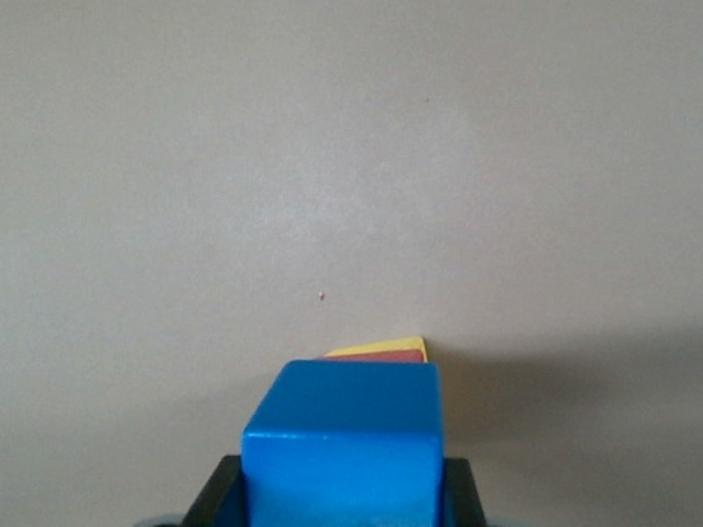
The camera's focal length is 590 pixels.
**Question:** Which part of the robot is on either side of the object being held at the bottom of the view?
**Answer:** Gripper

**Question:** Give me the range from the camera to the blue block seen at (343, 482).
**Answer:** 14.3 cm

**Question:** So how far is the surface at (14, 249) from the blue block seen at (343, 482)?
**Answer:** 28.2 cm

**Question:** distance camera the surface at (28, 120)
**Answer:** 34.2 cm

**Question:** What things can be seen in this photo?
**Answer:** Blue block, red and yellow object, black gripper fingers, pale surface

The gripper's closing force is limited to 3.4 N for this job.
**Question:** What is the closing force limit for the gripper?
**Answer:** The closing force limit is 3.4 N.

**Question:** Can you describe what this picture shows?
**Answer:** A gripper with black fingers holds a blue block above a plain pale surface, with a red and yellow object partly hidden behind it.

